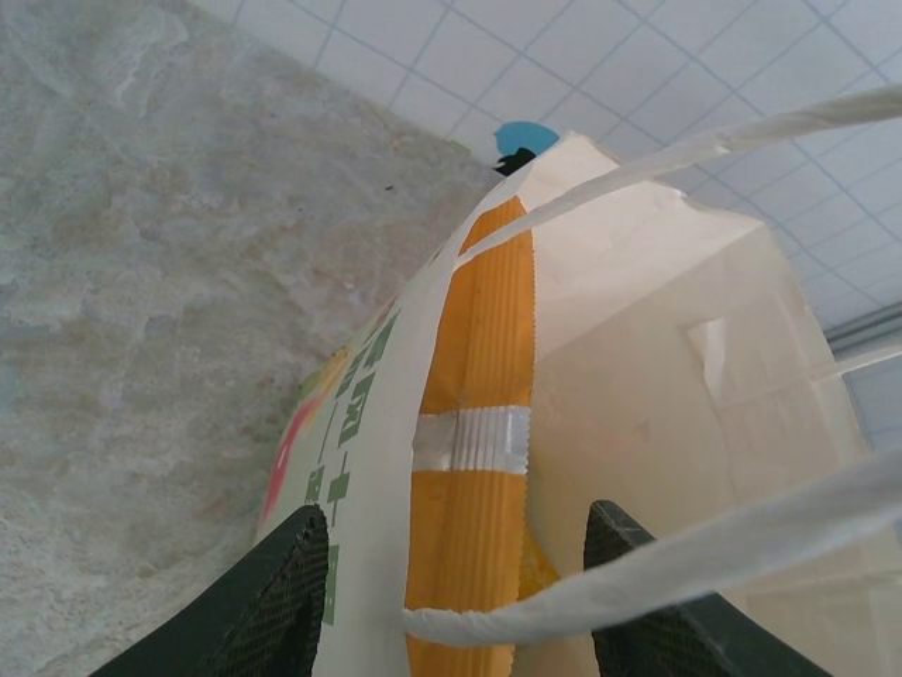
(1) Guess how far the loop handle at pixel (677, 566) is from the lens. Tell me briefly.
Solution: Estimated at 68 mm.
(2) Check: the loop handle at pixel (677, 566) lies to the left of the end effector?
Solution: no
